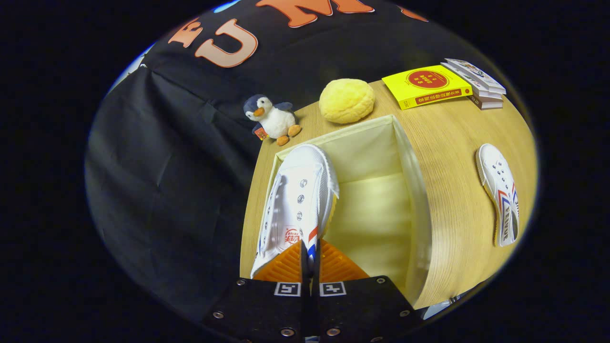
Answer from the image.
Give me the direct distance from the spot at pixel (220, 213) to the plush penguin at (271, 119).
About 71.0 cm.

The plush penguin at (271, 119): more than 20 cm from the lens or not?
Yes.

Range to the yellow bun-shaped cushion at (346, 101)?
About 34.2 cm.

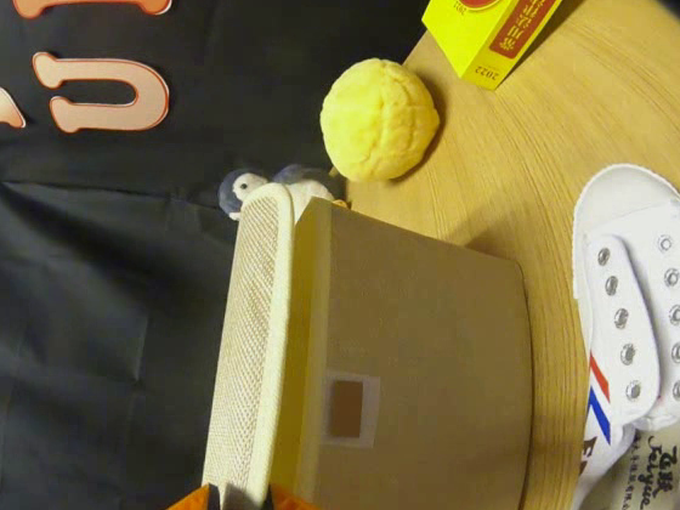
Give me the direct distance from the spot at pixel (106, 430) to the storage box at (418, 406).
About 105.7 cm.

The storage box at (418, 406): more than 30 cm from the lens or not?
No.

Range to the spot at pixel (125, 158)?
About 99.8 cm.

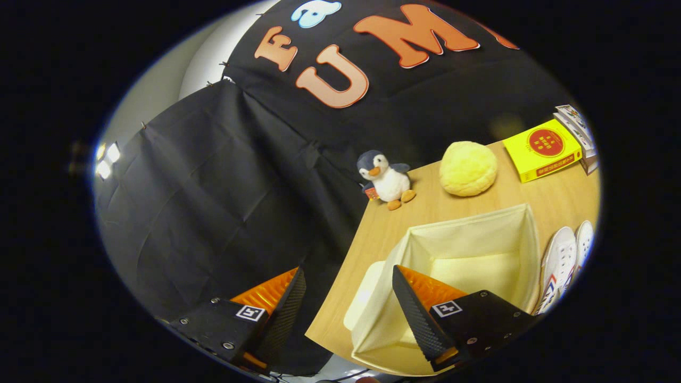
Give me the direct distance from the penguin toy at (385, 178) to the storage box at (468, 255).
About 40.2 cm.

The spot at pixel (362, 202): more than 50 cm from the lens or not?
Yes.

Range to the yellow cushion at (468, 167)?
About 33.2 cm.

